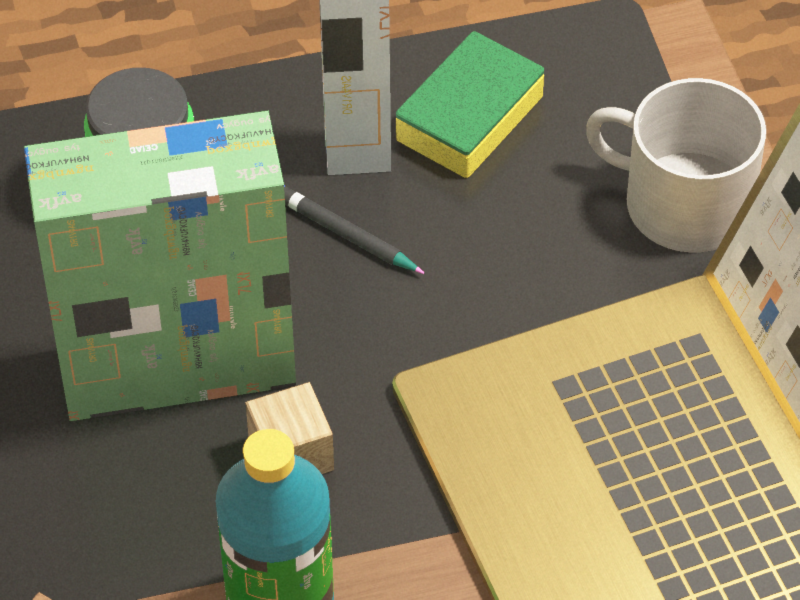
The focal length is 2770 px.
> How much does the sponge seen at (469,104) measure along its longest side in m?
Approx. 0.10 meters
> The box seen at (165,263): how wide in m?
Approx. 0.16 meters
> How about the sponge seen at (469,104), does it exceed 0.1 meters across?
No
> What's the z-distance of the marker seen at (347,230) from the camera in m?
Approx. 1.96 meters
